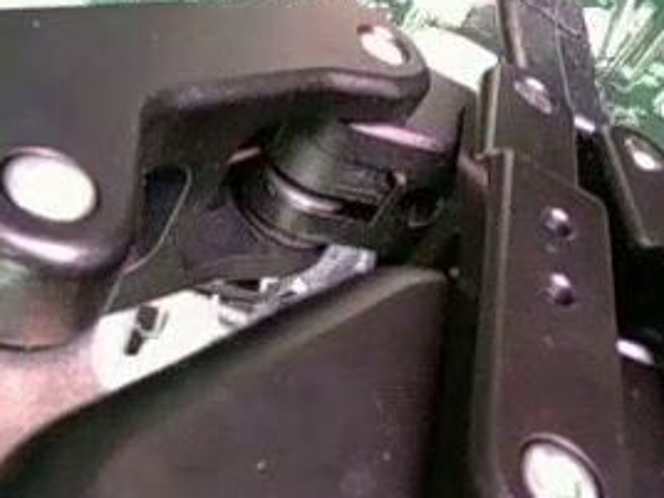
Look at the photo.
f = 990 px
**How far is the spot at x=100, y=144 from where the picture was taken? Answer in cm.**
Around 7.7 centimeters.

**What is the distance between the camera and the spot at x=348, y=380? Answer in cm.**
About 7.0 centimeters.

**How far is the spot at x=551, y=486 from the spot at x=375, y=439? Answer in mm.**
Looks like 12 millimeters.

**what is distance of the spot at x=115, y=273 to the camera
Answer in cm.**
7.3 centimeters, roughly.

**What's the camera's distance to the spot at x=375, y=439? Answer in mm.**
Its depth is about 66 millimeters.

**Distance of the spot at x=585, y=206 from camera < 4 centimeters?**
No.

